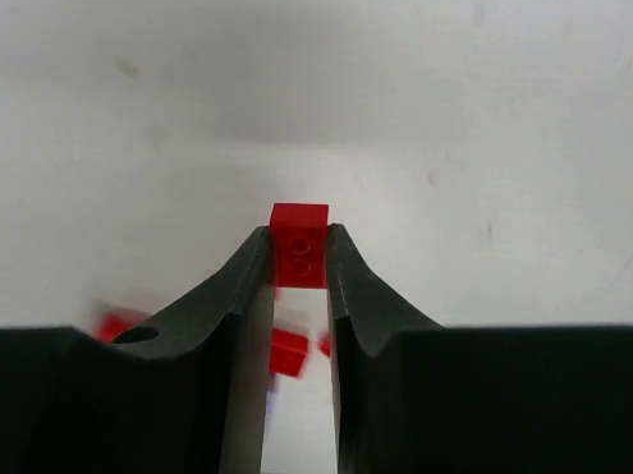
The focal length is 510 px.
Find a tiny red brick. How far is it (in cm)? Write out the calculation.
Position in the image: (299, 224)
Edge pixels: (299, 203), (299, 288)
Size in the image = 288 − 203 = 85 px
Real size ≈ 2.5 cm
Depth = focal length × real size / size in the image = 510 × 2.5 / 85 = 15.0 cm
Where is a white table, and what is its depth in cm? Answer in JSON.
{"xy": [484, 14], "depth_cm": 17.5}
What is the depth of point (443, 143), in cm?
19.3
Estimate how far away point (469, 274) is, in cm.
21.5
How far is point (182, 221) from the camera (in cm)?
20.8
